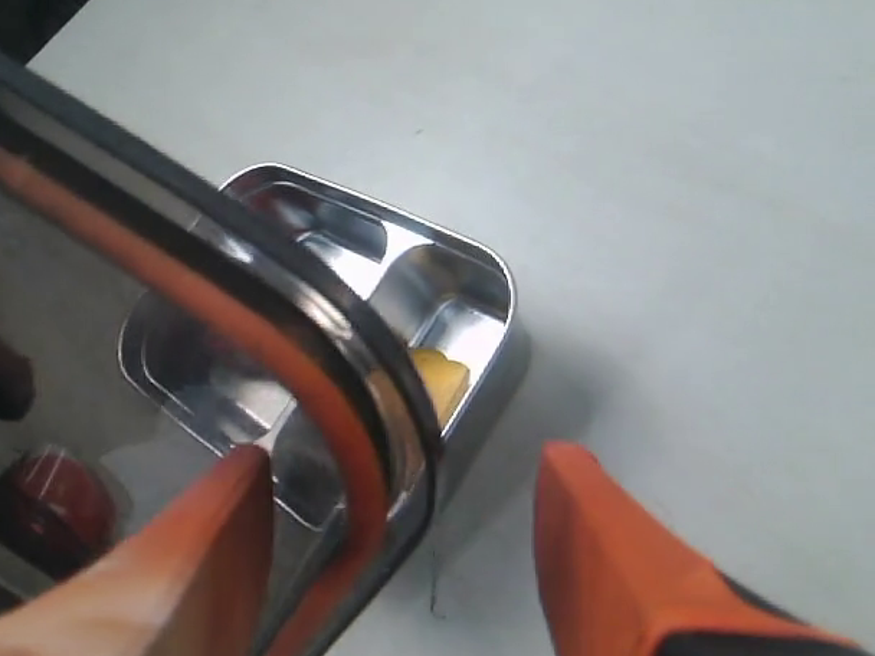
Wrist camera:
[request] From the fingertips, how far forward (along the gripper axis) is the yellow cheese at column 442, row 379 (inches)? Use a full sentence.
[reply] Only counting the approach direction, the yellow cheese at column 442, row 379 is forward of the fingertip plane by 8.5 inches.
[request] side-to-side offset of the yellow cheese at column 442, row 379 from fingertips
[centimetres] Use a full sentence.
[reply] Lining my fingers up with the yellow cheese at column 442, row 379 takes a sideways move of 1.8 centimetres to the right.
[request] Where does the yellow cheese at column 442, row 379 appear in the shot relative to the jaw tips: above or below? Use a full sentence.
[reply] In the shot, the yellow cheese at column 442, row 379 is above the jaw tips.
